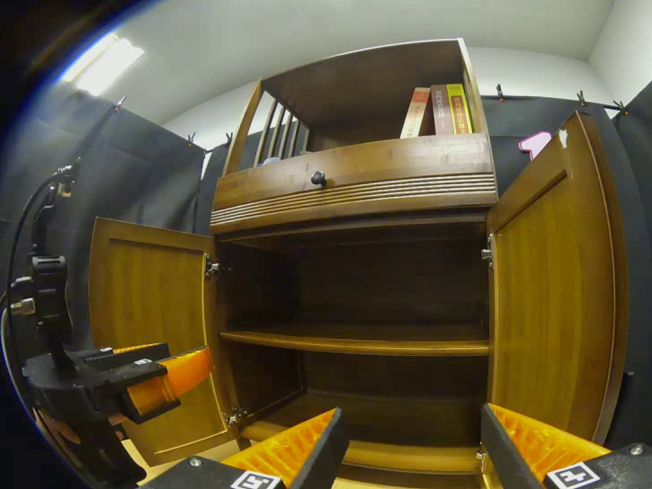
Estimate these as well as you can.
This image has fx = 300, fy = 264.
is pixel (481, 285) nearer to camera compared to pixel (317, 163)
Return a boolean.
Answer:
false
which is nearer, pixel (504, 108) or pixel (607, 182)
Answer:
pixel (607, 182)
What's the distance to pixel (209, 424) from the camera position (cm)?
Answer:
47.2 cm
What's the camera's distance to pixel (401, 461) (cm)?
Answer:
38.8 cm
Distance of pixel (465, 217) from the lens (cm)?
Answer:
39.0 cm
